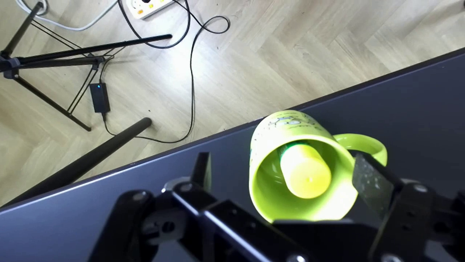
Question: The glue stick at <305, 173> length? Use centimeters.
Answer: Roughly 4.3 cm

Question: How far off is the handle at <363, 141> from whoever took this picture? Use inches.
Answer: Roughly 9.9 in

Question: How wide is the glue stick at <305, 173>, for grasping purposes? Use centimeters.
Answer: Roughly 3.0 cm

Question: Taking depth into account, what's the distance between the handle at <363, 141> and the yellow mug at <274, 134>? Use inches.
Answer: Roughly 3.7 in

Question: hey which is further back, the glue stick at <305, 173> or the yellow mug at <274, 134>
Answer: The yellow mug

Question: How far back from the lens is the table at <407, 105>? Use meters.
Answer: Roughly 0.285 m

